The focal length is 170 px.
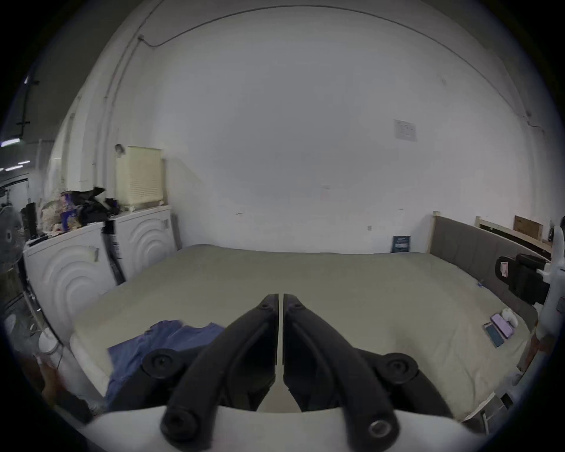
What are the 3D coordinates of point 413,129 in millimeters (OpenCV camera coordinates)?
(1037, -778, 908)

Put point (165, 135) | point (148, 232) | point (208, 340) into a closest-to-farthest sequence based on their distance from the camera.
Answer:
point (208, 340) → point (148, 232) → point (165, 135)

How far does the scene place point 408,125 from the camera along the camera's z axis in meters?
0.910

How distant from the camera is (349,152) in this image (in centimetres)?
103.7

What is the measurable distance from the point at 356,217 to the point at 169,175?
1604mm

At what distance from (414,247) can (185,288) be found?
160.9cm

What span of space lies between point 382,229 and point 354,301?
74.6 cm

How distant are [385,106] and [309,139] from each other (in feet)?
2.304

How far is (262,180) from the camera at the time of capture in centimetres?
115.3

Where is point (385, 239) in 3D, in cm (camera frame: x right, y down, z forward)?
(78.7, 9.5, 112.6)

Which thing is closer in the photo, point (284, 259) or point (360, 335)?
point (360, 335)

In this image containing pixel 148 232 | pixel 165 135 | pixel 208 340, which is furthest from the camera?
pixel 165 135

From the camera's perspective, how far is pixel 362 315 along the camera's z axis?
0.516 m

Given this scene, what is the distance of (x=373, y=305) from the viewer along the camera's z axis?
1.856 feet

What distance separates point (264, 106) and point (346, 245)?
119.7 cm

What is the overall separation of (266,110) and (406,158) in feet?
3.650

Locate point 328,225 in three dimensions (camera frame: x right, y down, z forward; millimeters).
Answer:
(328, -10, 1159)

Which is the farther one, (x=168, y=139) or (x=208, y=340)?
(x=168, y=139)

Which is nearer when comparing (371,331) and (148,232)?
(371,331)

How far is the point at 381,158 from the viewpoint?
1012mm

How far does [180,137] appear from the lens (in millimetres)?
1145

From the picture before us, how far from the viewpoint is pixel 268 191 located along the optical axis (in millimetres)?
1164

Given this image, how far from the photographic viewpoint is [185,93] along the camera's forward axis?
103.8cm
